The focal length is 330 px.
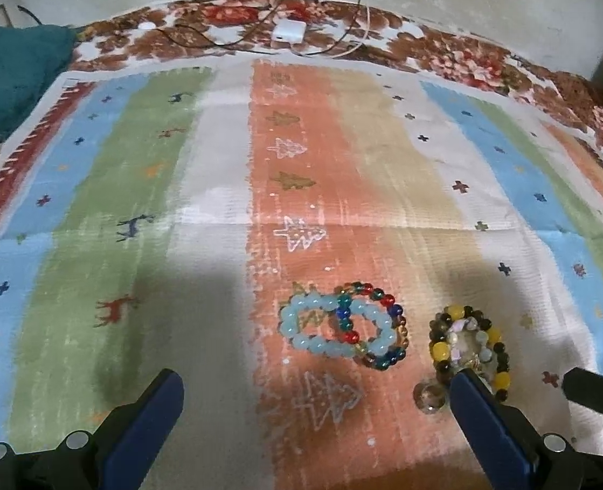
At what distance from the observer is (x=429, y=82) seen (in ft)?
1.928

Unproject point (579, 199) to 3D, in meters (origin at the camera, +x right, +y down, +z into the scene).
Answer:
(0.458, -0.092, 0.404)

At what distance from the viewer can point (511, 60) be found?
765 mm

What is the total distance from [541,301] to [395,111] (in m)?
0.340

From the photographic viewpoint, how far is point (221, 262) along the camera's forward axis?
0.245 metres

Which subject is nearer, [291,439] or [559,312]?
[291,439]

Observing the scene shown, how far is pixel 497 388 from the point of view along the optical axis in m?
0.189

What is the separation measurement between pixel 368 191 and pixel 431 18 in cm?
83.2

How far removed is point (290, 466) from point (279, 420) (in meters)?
0.028

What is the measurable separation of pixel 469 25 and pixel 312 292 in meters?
1.033

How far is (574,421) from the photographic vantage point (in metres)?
0.170

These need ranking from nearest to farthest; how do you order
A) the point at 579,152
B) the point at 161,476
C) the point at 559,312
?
1. the point at 161,476
2. the point at 559,312
3. the point at 579,152

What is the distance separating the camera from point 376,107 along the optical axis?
1.513 ft

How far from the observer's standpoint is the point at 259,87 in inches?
17.94

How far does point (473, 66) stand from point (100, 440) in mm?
963

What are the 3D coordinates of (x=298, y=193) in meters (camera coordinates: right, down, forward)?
(-0.003, -0.048, 0.306)

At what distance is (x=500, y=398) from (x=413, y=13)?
3.263 ft

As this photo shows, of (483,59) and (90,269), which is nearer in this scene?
(90,269)

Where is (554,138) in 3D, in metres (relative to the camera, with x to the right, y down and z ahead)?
(0.574, -0.268, 0.572)

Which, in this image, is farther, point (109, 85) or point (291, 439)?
point (109, 85)

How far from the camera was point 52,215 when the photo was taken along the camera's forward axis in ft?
0.854

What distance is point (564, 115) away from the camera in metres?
0.697

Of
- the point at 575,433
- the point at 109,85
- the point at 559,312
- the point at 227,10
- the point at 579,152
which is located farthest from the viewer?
the point at 227,10
